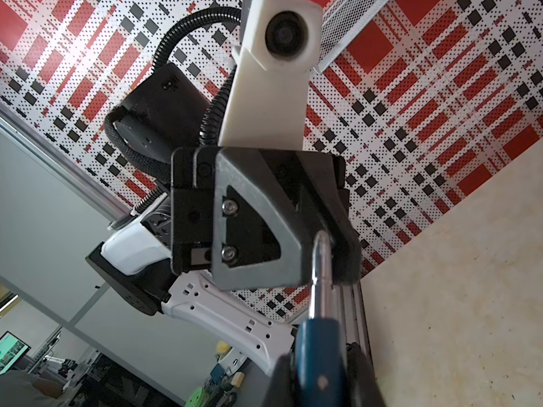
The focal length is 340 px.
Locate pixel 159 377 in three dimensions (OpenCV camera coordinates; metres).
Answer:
(-0.322, 0.480, 1.082)

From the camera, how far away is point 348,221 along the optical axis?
0.130 m

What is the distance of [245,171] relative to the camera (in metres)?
0.152

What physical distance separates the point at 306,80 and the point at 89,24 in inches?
26.22

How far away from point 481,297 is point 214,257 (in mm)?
462

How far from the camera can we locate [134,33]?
0.674m

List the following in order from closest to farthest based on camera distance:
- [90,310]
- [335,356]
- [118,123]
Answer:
[335,356]
[118,123]
[90,310]

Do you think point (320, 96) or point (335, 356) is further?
point (320, 96)

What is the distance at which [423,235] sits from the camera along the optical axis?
0.672 meters

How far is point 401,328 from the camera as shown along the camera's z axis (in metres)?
0.564

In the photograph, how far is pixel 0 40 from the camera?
2.350 ft

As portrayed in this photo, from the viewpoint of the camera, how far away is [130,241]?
0.419 meters

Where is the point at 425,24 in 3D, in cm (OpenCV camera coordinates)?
(28.9, -31.3, 58.5)

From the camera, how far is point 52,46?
2.315 feet

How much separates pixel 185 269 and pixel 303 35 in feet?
0.430

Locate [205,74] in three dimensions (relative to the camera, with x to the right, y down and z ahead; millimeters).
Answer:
(-128, -245, 688)

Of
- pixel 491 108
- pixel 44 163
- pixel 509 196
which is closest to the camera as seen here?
pixel 509 196

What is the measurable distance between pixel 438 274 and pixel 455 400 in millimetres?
207

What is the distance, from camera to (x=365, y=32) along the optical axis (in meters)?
0.605

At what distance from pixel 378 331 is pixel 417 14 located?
1.803ft

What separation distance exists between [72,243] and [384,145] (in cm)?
78.5
